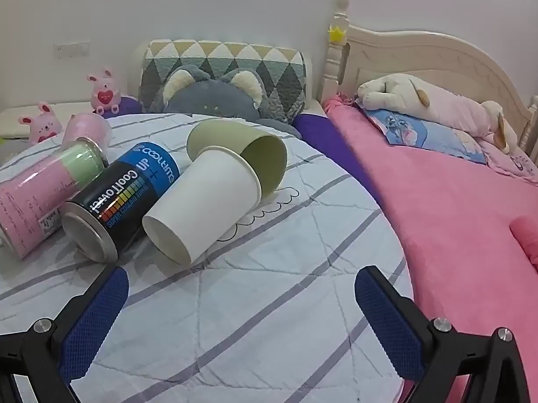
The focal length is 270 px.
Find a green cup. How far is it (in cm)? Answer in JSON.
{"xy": [261, 149], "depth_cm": 28.2}
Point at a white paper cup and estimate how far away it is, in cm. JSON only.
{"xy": [217, 190], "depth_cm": 21.2}
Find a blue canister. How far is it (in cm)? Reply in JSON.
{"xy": [102, 219], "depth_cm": 17.8}
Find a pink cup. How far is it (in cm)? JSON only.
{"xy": [90, 125], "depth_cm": 29.8}
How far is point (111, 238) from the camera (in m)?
0.182
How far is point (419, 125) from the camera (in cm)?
89.1
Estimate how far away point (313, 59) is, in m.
1.099
